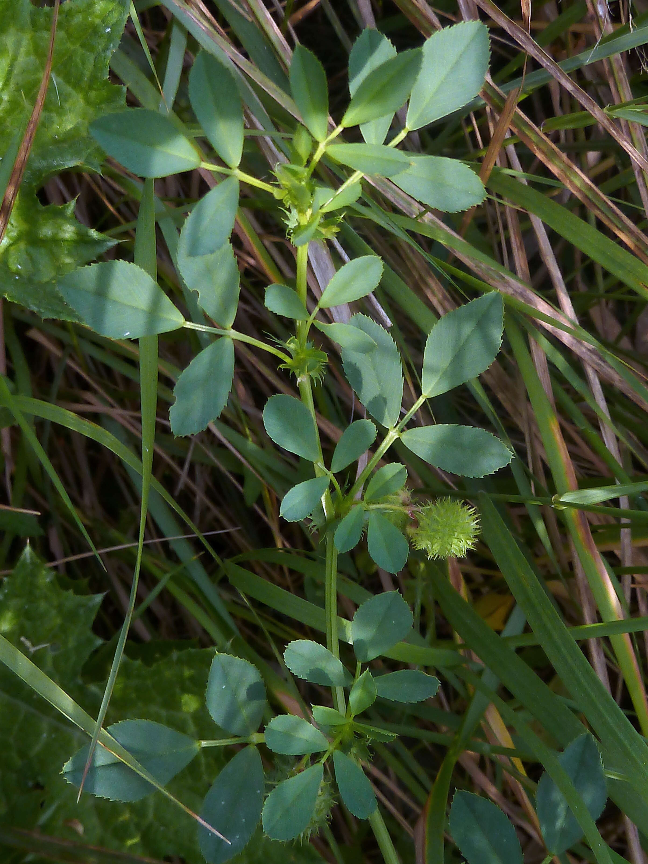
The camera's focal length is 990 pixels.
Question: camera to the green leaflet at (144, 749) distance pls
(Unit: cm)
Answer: about 13.0 centimetres

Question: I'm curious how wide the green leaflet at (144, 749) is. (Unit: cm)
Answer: about 1.0 centimetres

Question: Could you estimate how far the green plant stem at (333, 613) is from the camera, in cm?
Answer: about 13.6 centimetres

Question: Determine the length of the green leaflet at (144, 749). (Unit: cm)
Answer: about 1.7 centimetres

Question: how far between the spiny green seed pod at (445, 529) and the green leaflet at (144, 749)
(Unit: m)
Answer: about 0.050 metres

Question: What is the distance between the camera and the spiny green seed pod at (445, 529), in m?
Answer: about 0.139 metres

